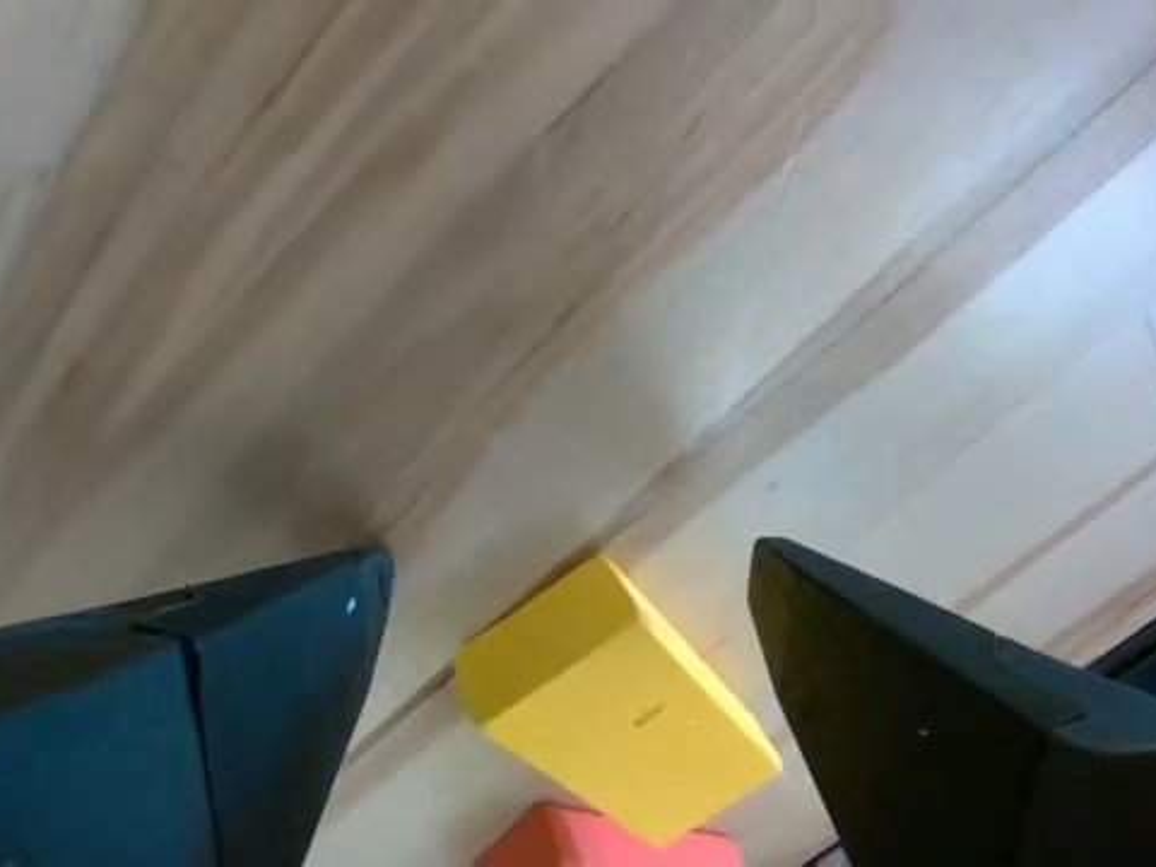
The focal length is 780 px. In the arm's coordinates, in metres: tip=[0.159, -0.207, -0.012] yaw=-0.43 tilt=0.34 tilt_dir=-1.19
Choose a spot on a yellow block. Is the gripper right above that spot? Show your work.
Yellow block: at (622, 706)
Going straight down, the gripper lands at: (548, 565)
Gap right in the image ≈ 0.008 m
Gap up in the image ≈ -0.017 m
Image right, in the arm's axes = (cos(yaw), sin(yaw)) = (cos(-0.43), sin(-0.43)) = (0.909, -0.417)
Image up, in the arm's axes = (-sin(yaw), cos(yaw)) = (0.417, 0.909)
Move = gap right × image right + gap up × image up = 0.008 × (0.909, -0.417) + (-0.017) × (0.417, 0.909) = (0.000, -0.019) m
New position = tip + move = (0.159, -0.207) + (0.000, -0.019) = (0.159, -0.226) m
Length of the move = √(0.000² + (-0.019)²) = 0.019 m
Lined up (within 0.02 m)? 0.019 < 0.02, so yes
